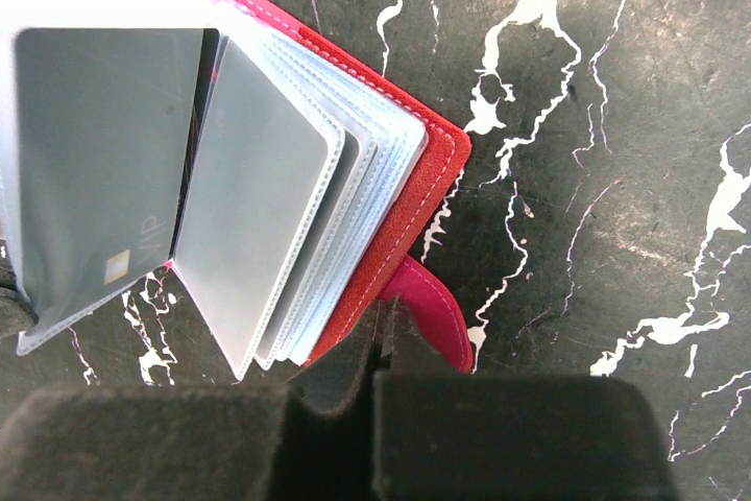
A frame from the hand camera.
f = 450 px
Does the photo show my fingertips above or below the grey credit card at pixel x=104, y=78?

below

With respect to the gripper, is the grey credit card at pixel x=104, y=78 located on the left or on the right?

left

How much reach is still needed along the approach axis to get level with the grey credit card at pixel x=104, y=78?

1 cm

